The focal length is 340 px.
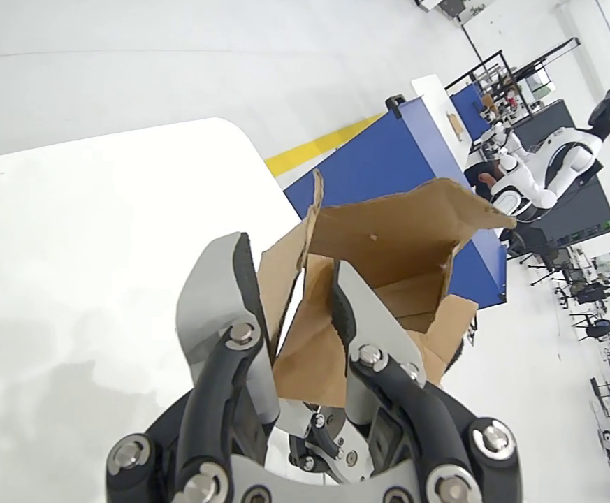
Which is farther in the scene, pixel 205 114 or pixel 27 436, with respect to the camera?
pixel 205 114

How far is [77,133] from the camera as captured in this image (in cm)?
112.0

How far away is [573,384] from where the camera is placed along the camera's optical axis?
4865 mm

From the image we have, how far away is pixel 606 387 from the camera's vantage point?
18.231 feet

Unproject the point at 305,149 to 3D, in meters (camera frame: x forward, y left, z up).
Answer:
(2.031, -0.006, 0.610)

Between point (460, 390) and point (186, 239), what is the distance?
2.630 metres

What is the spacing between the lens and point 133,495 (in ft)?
0.207

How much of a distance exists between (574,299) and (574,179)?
18.336ft

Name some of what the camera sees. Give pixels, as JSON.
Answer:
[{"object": "carton", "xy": [380, 242]}]

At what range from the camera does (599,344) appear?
5.869m

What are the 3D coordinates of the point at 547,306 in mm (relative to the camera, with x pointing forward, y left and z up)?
(5395, -4191, -936)

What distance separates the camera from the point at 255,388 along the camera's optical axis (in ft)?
0.305

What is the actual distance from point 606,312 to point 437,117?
6.647m

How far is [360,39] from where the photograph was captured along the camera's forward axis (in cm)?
352.0

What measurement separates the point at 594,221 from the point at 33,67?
6.006 metres

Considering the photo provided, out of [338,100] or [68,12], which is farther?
[338,100]

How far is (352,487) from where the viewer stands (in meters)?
0.058
